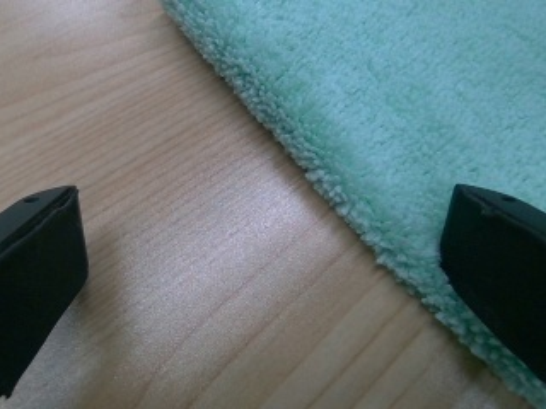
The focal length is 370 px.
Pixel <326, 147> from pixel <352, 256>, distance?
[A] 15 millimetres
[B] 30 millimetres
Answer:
B
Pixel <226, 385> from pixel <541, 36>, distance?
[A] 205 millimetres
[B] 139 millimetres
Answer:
B
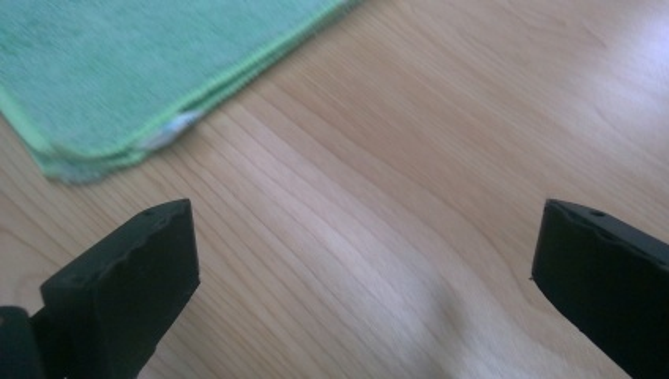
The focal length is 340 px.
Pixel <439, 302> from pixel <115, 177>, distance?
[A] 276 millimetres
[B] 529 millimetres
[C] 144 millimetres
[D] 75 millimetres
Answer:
C
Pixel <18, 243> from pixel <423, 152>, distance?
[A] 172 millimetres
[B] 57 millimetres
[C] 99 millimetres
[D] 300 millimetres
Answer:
A
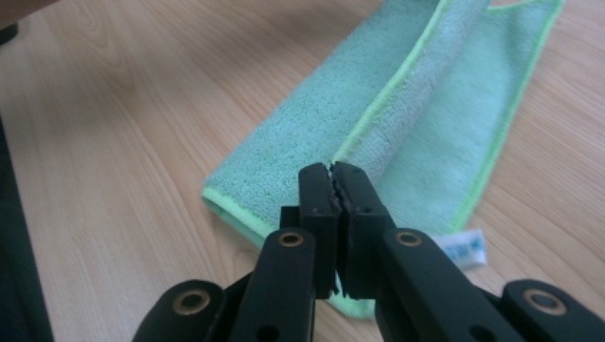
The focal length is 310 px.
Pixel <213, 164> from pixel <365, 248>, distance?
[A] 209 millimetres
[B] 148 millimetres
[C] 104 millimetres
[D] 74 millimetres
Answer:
B
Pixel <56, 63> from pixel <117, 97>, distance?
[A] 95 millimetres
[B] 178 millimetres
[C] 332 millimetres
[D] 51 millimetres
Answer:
A
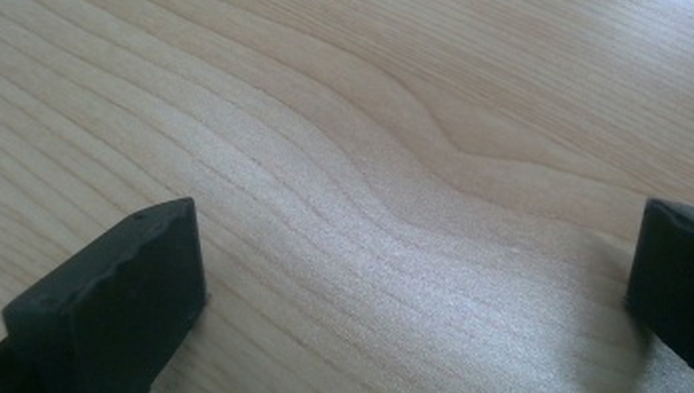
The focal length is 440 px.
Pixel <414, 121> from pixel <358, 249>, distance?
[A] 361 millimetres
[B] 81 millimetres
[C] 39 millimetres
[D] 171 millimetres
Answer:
C
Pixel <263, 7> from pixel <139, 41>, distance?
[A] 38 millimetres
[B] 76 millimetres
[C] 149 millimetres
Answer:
A
